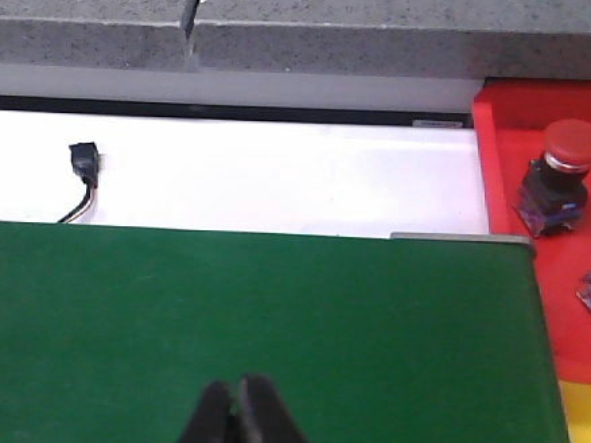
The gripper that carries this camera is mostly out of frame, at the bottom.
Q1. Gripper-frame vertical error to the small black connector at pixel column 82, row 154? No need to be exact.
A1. down by 4 cm

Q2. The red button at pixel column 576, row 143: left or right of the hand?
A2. right

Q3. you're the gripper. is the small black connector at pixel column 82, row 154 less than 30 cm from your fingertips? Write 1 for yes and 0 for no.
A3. 0

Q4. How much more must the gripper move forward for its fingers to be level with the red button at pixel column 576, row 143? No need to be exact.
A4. around 30 cm

